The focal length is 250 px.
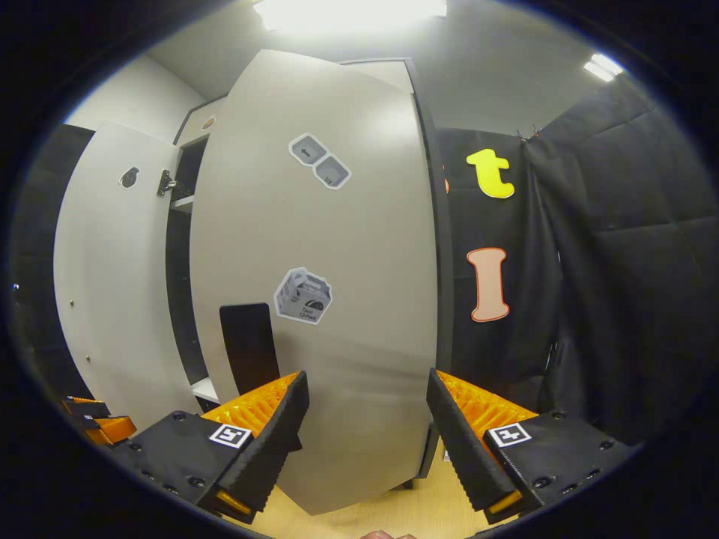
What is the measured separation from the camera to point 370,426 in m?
0.24

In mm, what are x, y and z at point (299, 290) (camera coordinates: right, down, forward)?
(-62, 25, 238)

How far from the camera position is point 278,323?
23.5 centimetres

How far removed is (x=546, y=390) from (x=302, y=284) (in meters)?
1.08

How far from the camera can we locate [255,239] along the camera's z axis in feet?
0.77

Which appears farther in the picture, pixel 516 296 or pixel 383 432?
pixel 516 296

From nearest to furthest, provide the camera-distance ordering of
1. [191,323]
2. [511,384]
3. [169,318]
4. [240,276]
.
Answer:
[240,276], [169,318], [191,323], [511,384]

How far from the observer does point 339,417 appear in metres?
0.24

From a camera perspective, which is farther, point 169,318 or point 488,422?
point 169,318

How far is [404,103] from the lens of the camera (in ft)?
0.81

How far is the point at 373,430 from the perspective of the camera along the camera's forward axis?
24.5 cm

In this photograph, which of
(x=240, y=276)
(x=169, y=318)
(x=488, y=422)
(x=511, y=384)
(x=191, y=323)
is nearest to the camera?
(x=488, y=422)

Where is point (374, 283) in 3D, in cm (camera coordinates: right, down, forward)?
(1.5, 1.6, 24.3)

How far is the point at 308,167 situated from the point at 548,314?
99.3cm

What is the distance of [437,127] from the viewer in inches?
34.42

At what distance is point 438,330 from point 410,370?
6.3cm

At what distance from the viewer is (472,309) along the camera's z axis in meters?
0.78

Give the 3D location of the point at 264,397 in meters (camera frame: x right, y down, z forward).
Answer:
(-0.052, 0.078, 0.103)

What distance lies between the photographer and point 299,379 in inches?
5.33

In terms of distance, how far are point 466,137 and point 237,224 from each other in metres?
1.07

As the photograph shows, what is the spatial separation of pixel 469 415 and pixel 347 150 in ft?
0.96

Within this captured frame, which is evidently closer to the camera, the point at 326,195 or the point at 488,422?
the point at 488,422

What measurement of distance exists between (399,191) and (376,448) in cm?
38.9
